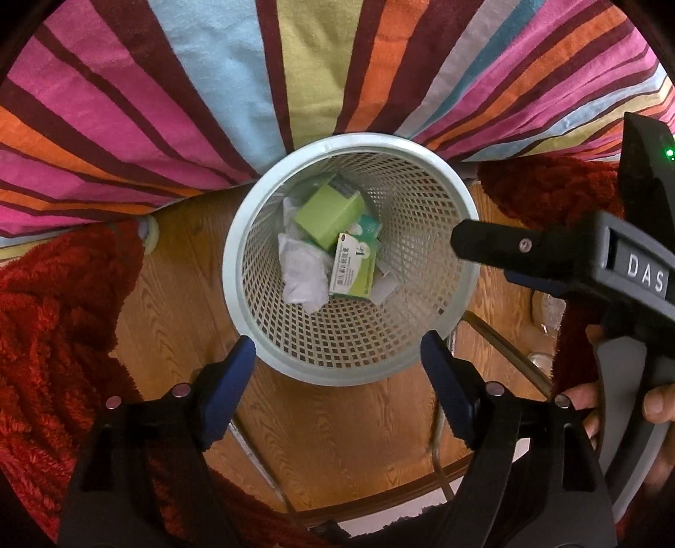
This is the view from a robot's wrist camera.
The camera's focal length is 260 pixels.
distance camera to the plain green box @ (x=329, y=215) - 0.328 metres
distance camera to the green-and-white medicine box @ (x=352, y=270) - 0.338 metres
distance camera to the striped blanket @ (x=211, y=84) - 0.077 metres
distance camera to the spot at (x=137, y=369) - 0.418 metres
distance camera to the spot at (x=217, y=222) - 0.406 metres
